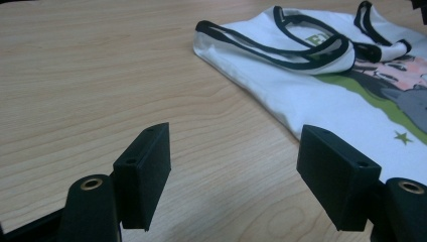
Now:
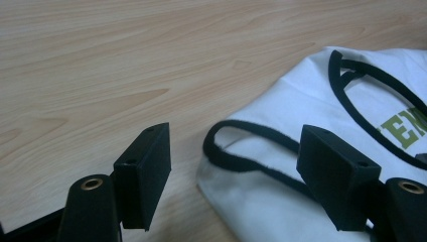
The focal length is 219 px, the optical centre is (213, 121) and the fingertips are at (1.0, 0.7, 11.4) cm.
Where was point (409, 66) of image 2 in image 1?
[331, 16]
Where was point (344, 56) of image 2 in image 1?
[287, 13]
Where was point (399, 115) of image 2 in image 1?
[317, 34]
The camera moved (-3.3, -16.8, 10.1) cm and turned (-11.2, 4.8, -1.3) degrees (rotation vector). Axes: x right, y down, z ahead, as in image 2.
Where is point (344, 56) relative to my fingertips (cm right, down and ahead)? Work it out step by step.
Match in image 1: (287, 13)
Lens distortion: small
With the camera's turn undone = (287, 13) rotated by (11.2, -4.8, 1.3) degrees = (278, -41)
Disparity in y = -41 - 56 = -97 px
Pixels from centre = -41 - 121 = -162 px
Depth = (focal length · move down - pixels from centre · move ahead) / disparity = (219 · (-16.8) - (-162) · 10.1) / (-97) = (-3679.2 - (-1636.2)) / (-97) = -2043 / (-97) = 21.1 cm
Right of the camera = (x - centre x) · depth / focal length = (344 - 213) · 21.1 / 219 = 12.6 cm
Down from the camera = (y - centre y) · depth / focal length = (56 - 121) · 21.1 / 219 = -6.3 cm
From the fingertips = (right, down, depth) - fingertips = (12.6, -6.3, 21.1) - (1.0, 0.7, 11.4) = (11.6, -7.0, 9.7) cm
Is that point where the fingertips would close? no
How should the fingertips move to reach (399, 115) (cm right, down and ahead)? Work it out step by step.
Match in image 1: (317, 34)
Lens distortion: small
With the camera's turn undone = (317, 34) rotated by (11.2, -4.8, 1.3) degrees = (307, -13)
Disparity in y = -13 - 115 = -128 px
Pixels from centre = -13 - 121 = -134 px
Depth = (focal length · move down - pixels from centre · move ahead) / disparity = (219 · (-16.8) - (-134) · 10.1) / (-128) = (-3679.2 - (-1353.4)) / (-128) = -2325.8 / (-128) = 18.2 cm
Right of the camera = (x - centre x) · depth / focal length = (399 - 213) · 18.2 / 219 = 15.5 cm
Down from the camera = (y - centre y) · depth / focal length = (115 - 121) · 18.2 / 219 = -0.5 cm
From the fingertips = (right, down, depth) - fingertips = (15.5, -0.5, 18.2) - (1.0, 0.7, 11.4) = (14.5, -1.2, 6.8) cm
Is that point where the fingertips would close? no
